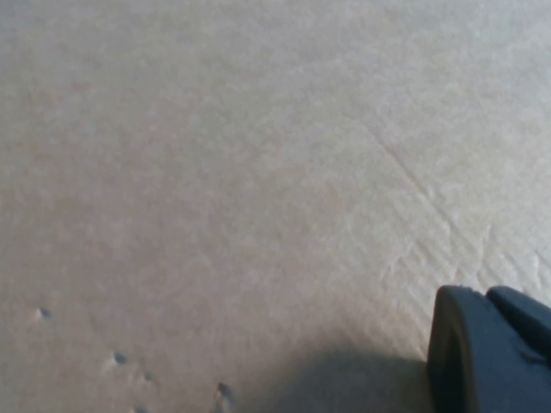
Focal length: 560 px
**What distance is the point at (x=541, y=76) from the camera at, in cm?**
The point at (x=541, y=76) sits about 20.1 cm away.

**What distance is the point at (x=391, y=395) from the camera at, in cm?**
The point at (x=391, y=395) sits about 12.5 cm away.

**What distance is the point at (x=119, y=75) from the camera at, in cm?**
The point at (x=119, y=75) sits about 15.9 cm away.

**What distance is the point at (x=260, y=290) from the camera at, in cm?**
The point at (x=260, y=290) sits about 13.2 cm away.

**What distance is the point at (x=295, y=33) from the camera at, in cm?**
The point at (x=295, y=33) sits about 18.5 cm away.

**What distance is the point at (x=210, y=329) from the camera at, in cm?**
The point at (x=210, y=329) sits about 12.4 cm away.

